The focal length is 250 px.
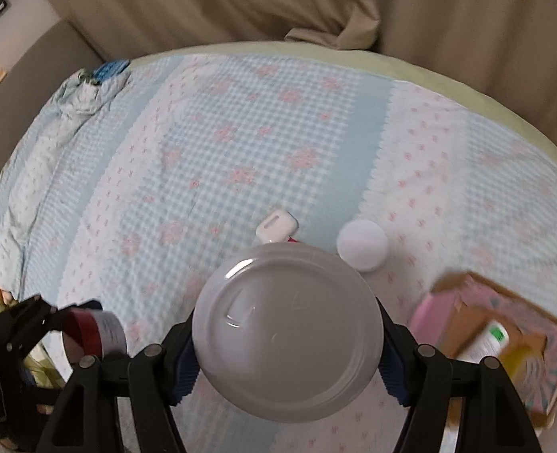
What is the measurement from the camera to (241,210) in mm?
376

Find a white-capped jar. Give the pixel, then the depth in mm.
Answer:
[288,333], 72 mm

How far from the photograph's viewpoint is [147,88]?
559mm

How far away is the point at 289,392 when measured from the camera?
68 millimetres

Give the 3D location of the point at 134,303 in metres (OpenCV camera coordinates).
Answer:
(-0.252, 0.130, 0.355)

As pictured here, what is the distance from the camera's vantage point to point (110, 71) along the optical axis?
645 mm

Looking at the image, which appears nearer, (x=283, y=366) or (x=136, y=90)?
(x=283, y=366)

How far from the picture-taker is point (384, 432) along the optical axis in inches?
8.91

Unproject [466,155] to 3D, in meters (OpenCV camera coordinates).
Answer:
(0.333, -0.132, 0.329)

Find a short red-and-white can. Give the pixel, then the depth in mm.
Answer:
(91, 331), 120 mm

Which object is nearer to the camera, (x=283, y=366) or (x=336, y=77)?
(x=283, y=366)

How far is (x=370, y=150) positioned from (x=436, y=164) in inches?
4.65

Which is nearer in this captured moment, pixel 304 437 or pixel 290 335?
pixel 290 335

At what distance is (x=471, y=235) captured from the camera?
290 millimetres

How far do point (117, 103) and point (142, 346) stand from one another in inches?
27.44

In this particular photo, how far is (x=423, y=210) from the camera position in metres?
0.321

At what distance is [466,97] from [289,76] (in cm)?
40.6

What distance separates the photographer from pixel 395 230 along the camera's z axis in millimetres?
322

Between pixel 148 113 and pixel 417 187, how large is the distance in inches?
24.35
